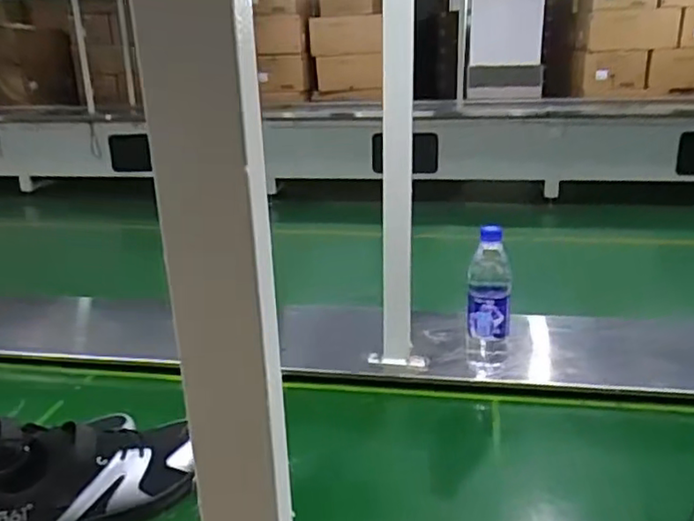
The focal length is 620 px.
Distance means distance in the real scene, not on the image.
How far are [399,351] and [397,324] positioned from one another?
0.151 feet

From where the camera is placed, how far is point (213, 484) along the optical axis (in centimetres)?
28.8

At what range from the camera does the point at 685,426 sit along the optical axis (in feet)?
2.79

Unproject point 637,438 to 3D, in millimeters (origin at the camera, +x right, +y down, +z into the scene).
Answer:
(389, 238, 823)

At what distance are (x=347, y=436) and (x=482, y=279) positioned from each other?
29.7 cm

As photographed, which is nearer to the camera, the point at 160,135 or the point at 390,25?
the point at 160,135

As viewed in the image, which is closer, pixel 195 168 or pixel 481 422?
pixel 195 168

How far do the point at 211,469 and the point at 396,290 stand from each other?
0.69 meters

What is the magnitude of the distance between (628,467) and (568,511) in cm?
13.2

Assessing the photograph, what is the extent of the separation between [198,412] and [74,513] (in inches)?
19.71

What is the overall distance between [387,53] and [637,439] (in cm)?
61.7

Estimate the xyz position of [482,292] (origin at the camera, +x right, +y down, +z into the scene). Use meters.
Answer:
(0.200, 0.047, 0.907)

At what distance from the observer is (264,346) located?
0.26m

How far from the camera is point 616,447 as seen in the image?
2.631ft

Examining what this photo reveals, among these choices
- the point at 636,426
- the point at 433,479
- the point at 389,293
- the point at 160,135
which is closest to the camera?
the point at 160,135

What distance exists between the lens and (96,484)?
0.69m

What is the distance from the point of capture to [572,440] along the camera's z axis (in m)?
0.81

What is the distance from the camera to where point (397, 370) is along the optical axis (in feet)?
3.26

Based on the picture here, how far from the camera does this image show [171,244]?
9.91 inches

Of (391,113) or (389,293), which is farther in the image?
(389,293)

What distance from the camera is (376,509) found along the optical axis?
70.4 centimetres

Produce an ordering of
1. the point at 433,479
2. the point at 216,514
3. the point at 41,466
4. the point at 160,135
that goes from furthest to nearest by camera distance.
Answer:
the point at 433,479
the point at 41,466
the point at 216,514
the point at 160,135

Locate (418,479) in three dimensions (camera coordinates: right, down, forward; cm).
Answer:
(8.9, 27.0, 76.5)
